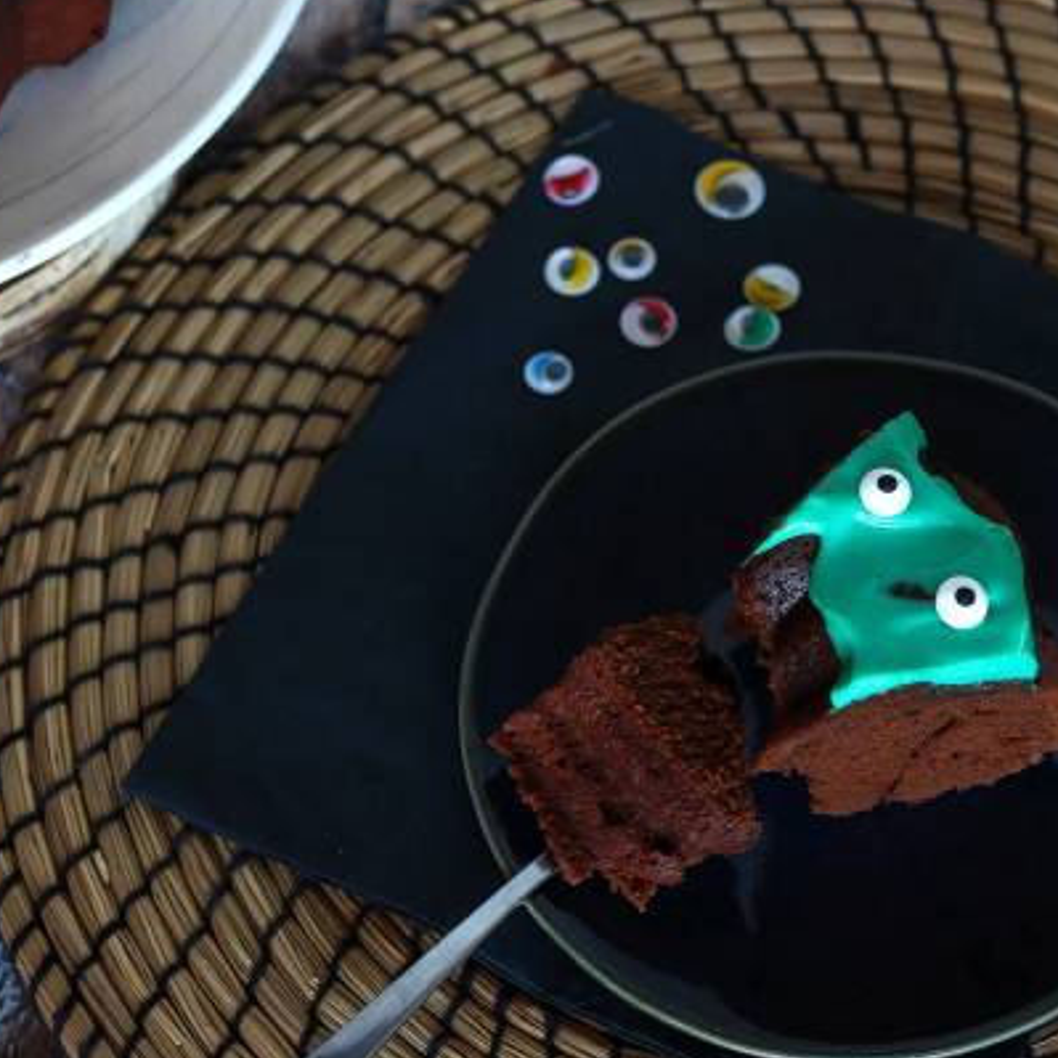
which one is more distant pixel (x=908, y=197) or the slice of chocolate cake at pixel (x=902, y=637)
pixel (x=908, y=197)
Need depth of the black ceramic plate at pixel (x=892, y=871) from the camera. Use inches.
28.3in
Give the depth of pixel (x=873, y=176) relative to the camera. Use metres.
0.810m
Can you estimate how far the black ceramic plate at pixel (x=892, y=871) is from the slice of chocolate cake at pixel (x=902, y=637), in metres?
0.067m
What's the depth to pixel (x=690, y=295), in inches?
31.1in
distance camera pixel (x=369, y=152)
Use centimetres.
81.6cm
